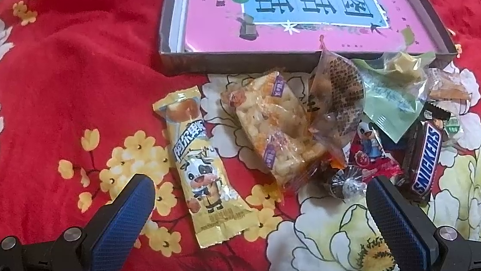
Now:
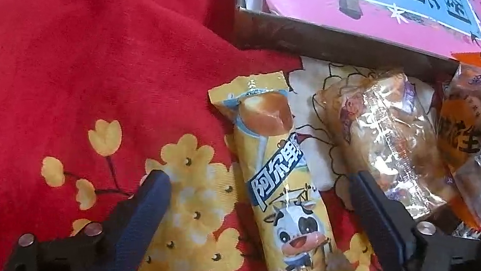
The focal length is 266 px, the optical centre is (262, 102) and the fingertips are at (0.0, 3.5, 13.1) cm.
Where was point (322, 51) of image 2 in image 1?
[224, 68]
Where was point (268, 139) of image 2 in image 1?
[180, 123]
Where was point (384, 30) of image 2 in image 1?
[276, 43]
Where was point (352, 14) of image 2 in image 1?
[249, 37]
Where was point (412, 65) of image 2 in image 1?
[301, 63]
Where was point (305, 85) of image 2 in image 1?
[214, 92]
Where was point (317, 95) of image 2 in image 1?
[221, 97]
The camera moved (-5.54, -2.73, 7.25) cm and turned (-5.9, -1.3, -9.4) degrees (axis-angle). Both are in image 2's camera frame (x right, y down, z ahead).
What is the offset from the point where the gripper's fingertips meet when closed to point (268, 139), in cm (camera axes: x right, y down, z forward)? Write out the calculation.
In image 1: (180, 123)
Lens distortion: small
Corrected for the turn = (180, 123) rotated by (5.9, 1.3, 9.4) degrees = (186, 83)
Parallax in x = 186 - 268 = -82 px
Pixels from centre = 186 - 262 = -76 px
Depth = (focal length × move right - pixels from centre × move ahead) / parallax = (266 × (-5.54) - (-76) × 7.25) / (-82) = (-1473.64 - (-551)) / (-82) = -922.64 / (-82) = 11.3 cm
Right of the camera = (x - centre x) × depth / focal length = (268 - 262) × 11.3 / 266 = 0.3 cm
Down from the camera = (y - centre y) × depth / focal length = (139 - 102) × 11.3 / 266 = 1.6 cm
Offset = (right, down, depth) - fingertips = (0.3, 1.6, 11.3) - (0.0, 3.5, 13.1) = (0.3, -1.9, -1.8) cm
Between the fingers? no
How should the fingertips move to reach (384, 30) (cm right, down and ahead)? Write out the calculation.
In image 1: (276, 43)
Lens distortion: too large to triangulate
Depth by eye ≈ 16.6 cm
Right of the camera ≈ 8.5 cm
Down from the camera ≈ -5.0 cm
Offset = (right, down, depth) - fingertips = (8.5, -5.0, 16.6) - (0.0, 3.5, 13.1) = (8.5, -8.5, 3.5) cm
Between the fingers? no
